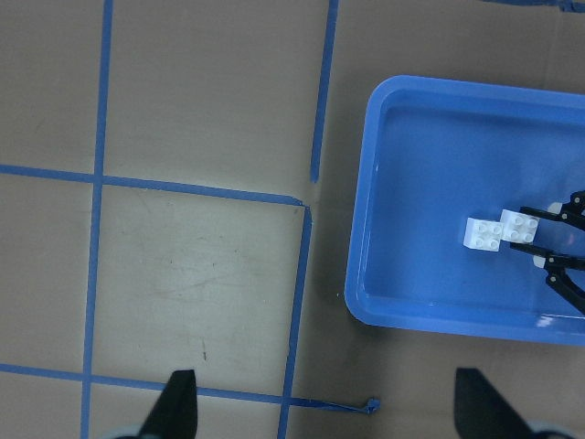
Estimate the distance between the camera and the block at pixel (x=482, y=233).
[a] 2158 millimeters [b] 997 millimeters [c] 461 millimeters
[c] 461 millimeters
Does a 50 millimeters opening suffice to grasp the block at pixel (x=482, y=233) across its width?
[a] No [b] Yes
[b] Yes
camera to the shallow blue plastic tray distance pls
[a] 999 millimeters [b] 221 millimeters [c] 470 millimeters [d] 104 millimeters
[c] 470 millimeters
